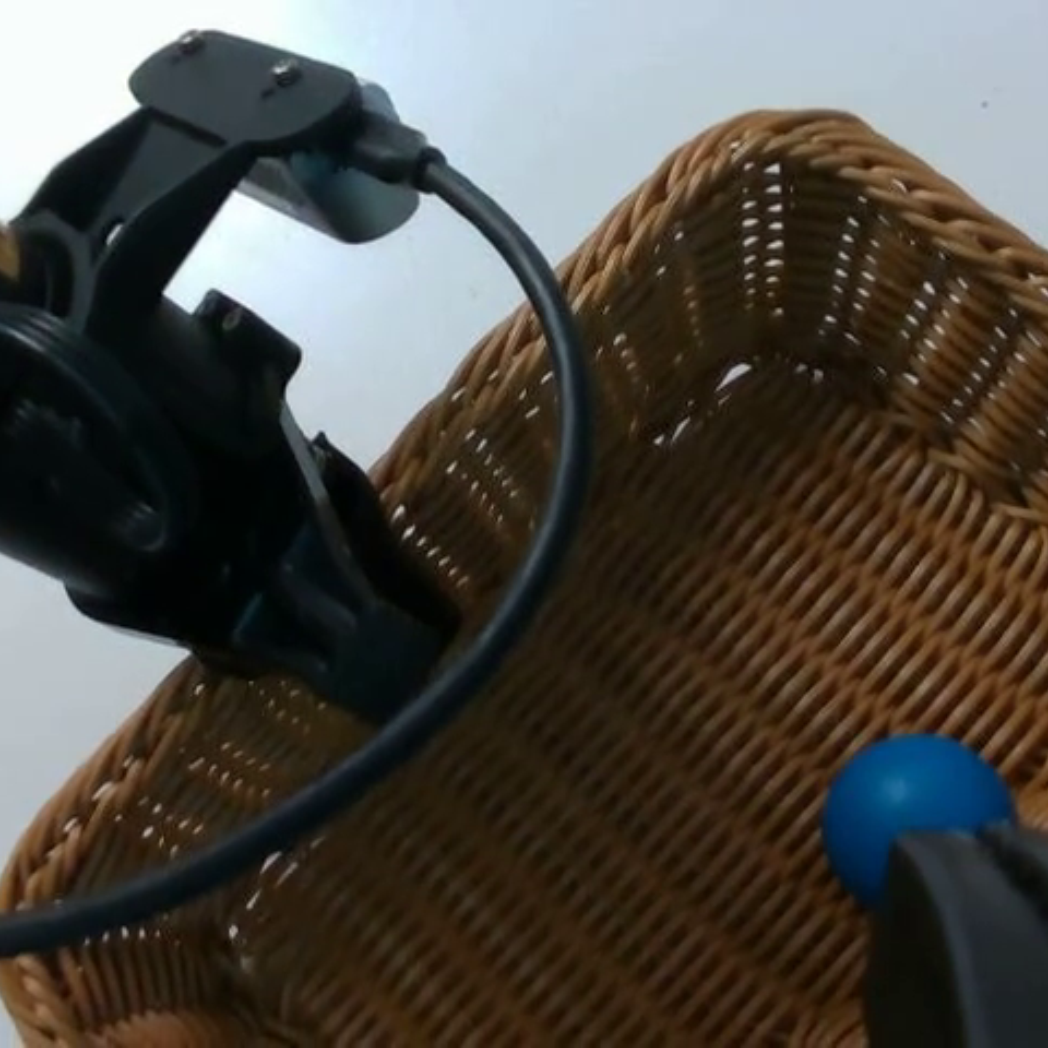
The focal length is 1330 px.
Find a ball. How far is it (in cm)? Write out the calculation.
Pixel: (909, 784)
Opposite edges: (827, 853), (981, 757)
Apparent size = sqrt((981 - 827)**2 + (853 - 757)**2) = 181 px
True size ~ 4.3 cm
Depth = focal length * true size / apparent size = 1330 * 4.3 / 181 = 31.6 cm
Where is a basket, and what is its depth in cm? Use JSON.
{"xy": [878, 518], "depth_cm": 36.3}
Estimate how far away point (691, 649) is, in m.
0.363
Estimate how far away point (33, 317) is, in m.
0.232
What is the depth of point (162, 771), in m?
0.332
